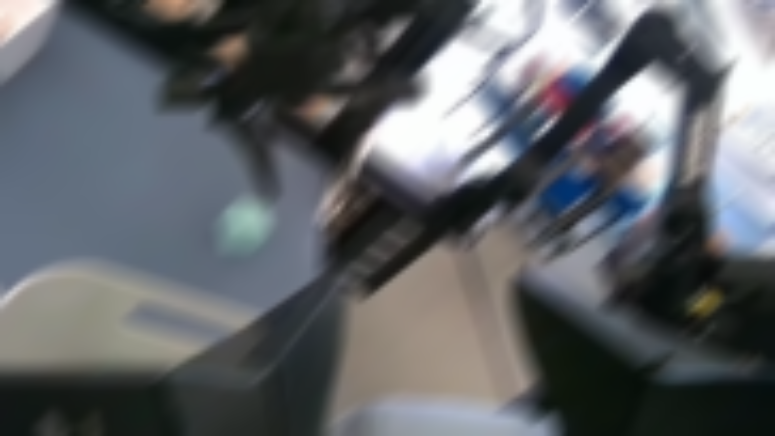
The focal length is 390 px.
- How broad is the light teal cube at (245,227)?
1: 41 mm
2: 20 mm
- 1
